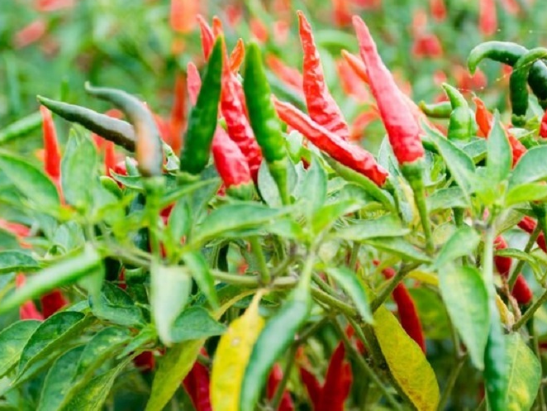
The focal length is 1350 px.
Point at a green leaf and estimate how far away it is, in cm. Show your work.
Position in the image: (467, 308)
Edges: (454, 265), (483, 367)
Span in pixels = sqrt((483 - 454)^2 + (367 - 265)^2) = 106 px
Actual span: about 3.9 cm
Depth = focal length * actual span / span in pixels = 1350 * 3.9 / 106 = 49.7 cm
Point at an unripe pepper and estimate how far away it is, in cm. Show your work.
Position in the image: (265, 120)
Edges: (250, 45), (287, 203)
Span in pixels = sqrt((287 - 250)^2 + (203 - 45)^2) = 162 px
Actual span: about 6.3 cm
Depth = focal length * actual span / span in pixels = 1350 * 6.3 / 162 = 52.5 cm
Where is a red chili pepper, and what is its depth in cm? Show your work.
Position in the image: (389, 101)
Edges: (354, 16), (414, 160)
Span in pixels = sqrt((414 - 354)^2 + (160 - 16)^2) = 156 px
Actual span: about 6.3 cm
Depth = focal length * actual span / span in pixels = 1350 * 6.3 / 156 = 54.5 cm
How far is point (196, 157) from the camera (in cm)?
52.6
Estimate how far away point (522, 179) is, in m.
0.530
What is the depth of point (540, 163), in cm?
53.3
